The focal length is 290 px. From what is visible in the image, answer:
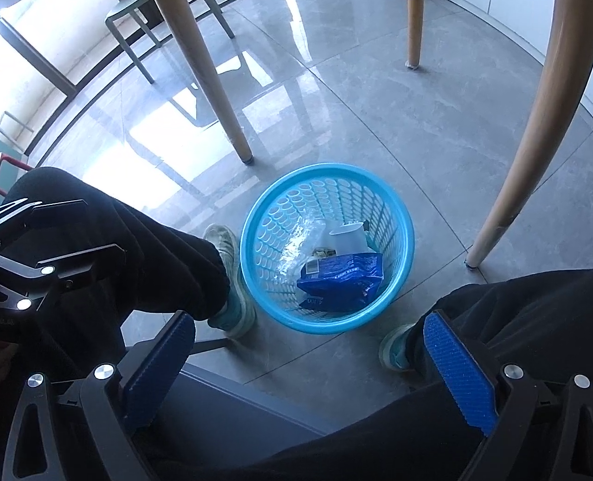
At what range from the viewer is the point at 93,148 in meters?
1.20

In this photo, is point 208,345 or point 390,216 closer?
point 390,216

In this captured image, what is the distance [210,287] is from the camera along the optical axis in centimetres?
56.3

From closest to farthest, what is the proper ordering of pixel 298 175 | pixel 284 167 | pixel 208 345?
pixel 298 175, pixel 208 345, pixel 284 167

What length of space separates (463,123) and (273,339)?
846 mm

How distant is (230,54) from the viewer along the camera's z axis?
3.628 feet

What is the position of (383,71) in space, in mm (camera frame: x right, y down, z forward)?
(305, -608, 867)

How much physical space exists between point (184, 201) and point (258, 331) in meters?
0.49

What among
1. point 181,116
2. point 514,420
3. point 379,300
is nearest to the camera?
point 514,420

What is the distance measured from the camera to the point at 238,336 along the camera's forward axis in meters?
0.69

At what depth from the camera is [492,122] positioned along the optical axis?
706mm

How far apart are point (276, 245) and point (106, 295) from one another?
30.7 cm

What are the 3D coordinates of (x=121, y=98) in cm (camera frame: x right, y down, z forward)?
(-100.8, -80.5, 127.0)

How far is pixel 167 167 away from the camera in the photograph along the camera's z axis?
970 millimetres

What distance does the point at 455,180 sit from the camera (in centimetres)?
69.1

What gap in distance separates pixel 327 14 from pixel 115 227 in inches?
53.30

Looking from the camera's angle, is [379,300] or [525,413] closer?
[525,413]

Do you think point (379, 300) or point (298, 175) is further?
point (298, 175)

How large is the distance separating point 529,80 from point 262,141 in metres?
1.07

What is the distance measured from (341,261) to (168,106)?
43.20 inches

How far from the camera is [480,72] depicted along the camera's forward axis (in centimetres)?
76.9

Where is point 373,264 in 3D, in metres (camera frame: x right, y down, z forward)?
(0.123, 0.039, 0.450)

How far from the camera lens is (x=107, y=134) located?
119.3cm
